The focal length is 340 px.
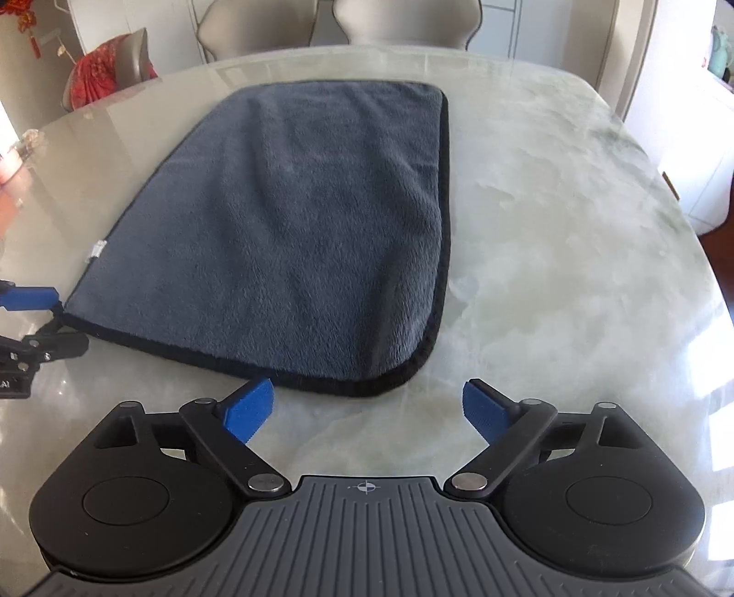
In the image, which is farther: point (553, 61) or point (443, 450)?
point (553, 61)

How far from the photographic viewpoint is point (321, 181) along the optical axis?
0.798ft

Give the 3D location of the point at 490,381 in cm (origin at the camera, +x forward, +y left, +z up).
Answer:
(16.4, -6.2, -4.0)

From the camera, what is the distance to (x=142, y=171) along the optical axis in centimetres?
29.8

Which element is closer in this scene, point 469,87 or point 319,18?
point 469,87

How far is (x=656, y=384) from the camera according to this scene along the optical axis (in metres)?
0.15

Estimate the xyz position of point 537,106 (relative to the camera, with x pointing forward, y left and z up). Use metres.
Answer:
(0.334, -0.208, 0.241)

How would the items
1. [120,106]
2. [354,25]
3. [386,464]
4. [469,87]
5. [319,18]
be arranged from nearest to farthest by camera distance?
[386,464]
[469,87]
[120,106]
[354,25]
[319,18]

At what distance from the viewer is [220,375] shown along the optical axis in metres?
0.17

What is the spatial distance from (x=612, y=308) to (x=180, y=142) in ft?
1.45

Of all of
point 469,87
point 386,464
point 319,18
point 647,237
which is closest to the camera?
point 386,464

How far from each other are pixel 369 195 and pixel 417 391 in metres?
0.14

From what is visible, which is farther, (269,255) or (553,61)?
(553,61)

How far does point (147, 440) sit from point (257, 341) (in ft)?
0.36

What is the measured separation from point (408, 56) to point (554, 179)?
34.3 centimetres

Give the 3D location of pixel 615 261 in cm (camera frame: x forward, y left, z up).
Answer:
(20.2, -18.0, 3.1)

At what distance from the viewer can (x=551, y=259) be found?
0.20 metres

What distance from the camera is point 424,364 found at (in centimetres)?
17.1

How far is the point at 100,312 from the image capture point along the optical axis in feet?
0.63

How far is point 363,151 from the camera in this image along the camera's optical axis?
26.3cm

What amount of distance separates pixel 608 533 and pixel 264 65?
24.74 inches

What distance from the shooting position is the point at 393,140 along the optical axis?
0.891 ft

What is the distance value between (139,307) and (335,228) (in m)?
0.14
